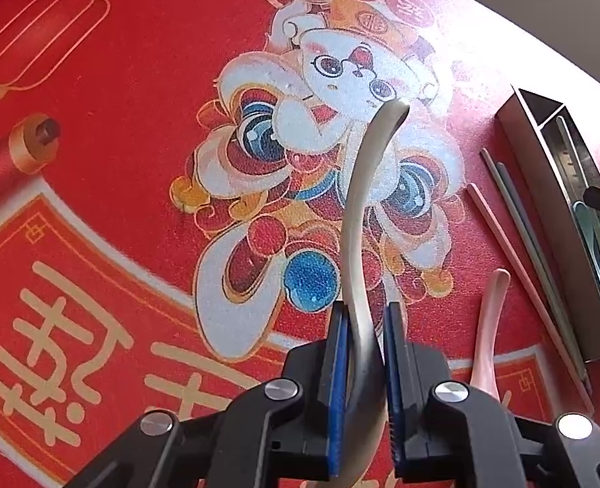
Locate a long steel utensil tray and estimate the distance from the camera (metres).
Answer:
[538, 138], 0.316 metres

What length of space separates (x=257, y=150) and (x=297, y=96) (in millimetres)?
65

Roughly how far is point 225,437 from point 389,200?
0.241 meters

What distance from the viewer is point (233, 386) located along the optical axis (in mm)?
206

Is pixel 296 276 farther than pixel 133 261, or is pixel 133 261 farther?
pixel 296 276

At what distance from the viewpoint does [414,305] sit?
255 mm

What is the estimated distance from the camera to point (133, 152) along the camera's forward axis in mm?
244

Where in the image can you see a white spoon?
[352,218]

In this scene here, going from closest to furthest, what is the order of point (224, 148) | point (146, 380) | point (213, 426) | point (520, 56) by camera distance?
point (213, 426), point (146, 380), point (224, 148), point (520, 56)

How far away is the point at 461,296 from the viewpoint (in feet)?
0.881

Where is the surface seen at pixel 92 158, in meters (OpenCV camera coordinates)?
(-0.135, -0.051, 0.233)

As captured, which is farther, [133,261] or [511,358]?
[511,358]

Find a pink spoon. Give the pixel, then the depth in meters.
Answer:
(490, 331), 0.254 meters

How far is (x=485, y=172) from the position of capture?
0.330 metres

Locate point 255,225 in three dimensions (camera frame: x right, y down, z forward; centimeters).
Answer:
(-2.7, -1.1, 24.8)

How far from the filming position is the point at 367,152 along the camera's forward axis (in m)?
0.135

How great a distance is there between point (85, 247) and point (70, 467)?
4.76 inches

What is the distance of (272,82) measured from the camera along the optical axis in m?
0.302

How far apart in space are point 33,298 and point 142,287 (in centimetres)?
6.6

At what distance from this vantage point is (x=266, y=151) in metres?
0.273
